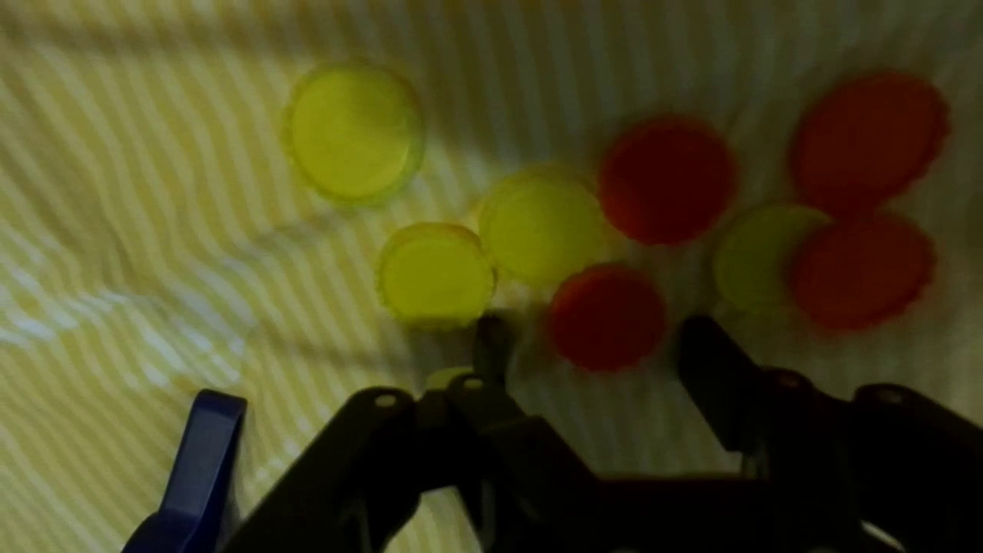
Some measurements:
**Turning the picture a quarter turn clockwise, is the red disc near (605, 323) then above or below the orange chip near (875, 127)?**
above

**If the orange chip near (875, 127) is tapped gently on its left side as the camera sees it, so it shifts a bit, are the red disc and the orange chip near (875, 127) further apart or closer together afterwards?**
further apart

